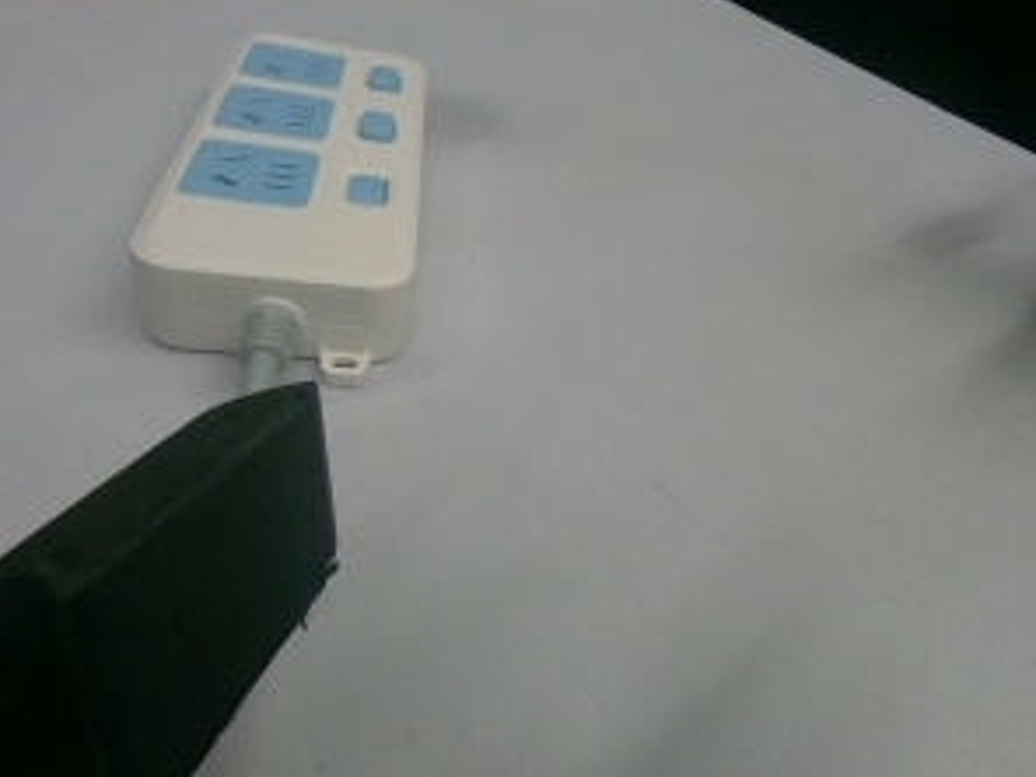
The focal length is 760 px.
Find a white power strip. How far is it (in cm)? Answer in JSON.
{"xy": [278, 232], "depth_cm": 20.6}
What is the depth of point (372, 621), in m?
0.16
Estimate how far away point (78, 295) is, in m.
0.21
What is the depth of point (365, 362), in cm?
20.9
